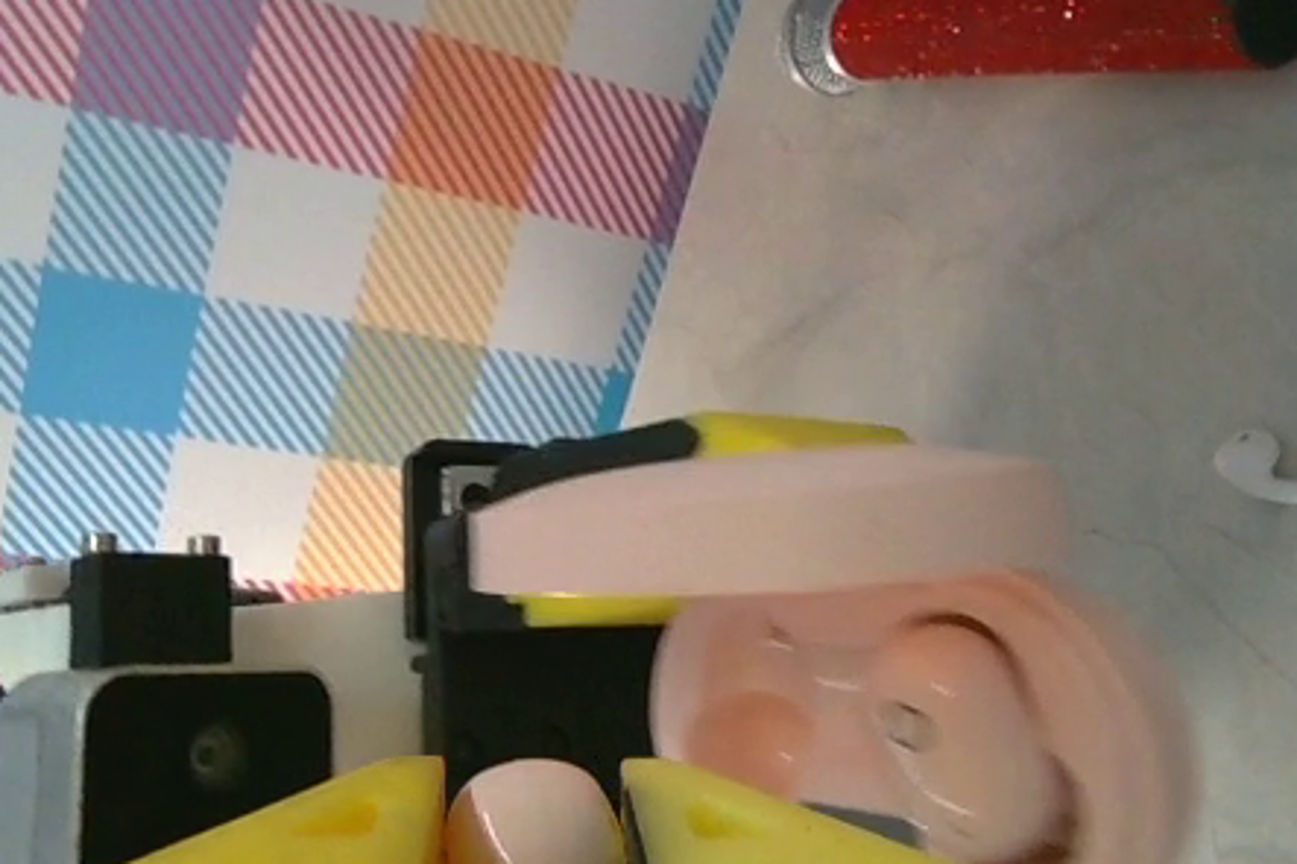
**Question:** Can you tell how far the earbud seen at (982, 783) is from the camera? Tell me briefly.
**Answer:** Depth: 102 mm.

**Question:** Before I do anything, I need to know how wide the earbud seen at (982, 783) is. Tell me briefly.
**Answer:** Somewhere near 13 mm.

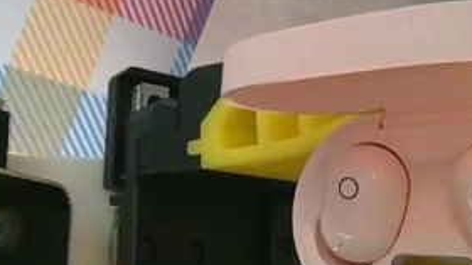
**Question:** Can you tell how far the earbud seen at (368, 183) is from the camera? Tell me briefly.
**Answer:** Depth: 117 mm.

